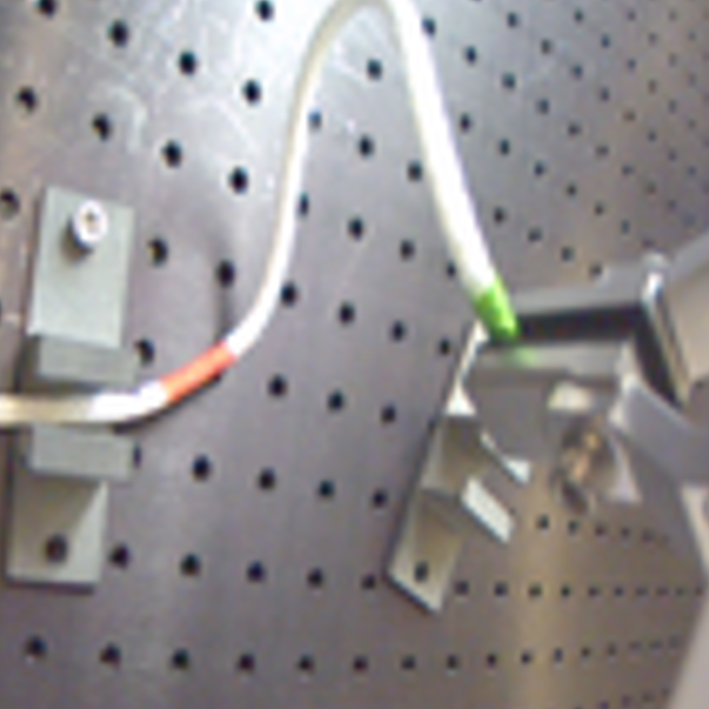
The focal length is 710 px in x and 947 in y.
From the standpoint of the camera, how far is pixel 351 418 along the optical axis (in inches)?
10.18

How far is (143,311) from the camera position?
21.3 centimetres

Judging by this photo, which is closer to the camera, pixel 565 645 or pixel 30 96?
pixel 30 96

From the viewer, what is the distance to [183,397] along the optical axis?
22.1 cm

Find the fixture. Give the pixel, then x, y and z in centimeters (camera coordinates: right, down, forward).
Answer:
(464, 491), at (4.0, 3.8, 25.3)

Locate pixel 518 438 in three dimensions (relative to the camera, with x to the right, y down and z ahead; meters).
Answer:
(0.031, 0.012, 0.131)

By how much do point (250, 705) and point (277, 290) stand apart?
0.359ft

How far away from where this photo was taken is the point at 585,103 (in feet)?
1.128

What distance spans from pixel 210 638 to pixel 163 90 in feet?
0.449

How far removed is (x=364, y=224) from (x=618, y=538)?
202 millimetres

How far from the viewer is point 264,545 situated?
0.237 metres

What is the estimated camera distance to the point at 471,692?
294mm

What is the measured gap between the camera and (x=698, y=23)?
42.7 centimetres

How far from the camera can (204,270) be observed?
22.5 centimetres

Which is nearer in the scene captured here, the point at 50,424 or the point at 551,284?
the point at 50,424

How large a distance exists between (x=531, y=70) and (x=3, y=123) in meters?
0.236

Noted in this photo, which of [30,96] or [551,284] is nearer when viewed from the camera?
[30,96]

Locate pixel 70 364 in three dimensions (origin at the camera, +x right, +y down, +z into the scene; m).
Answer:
(-0.076, 0.002, 0.177)
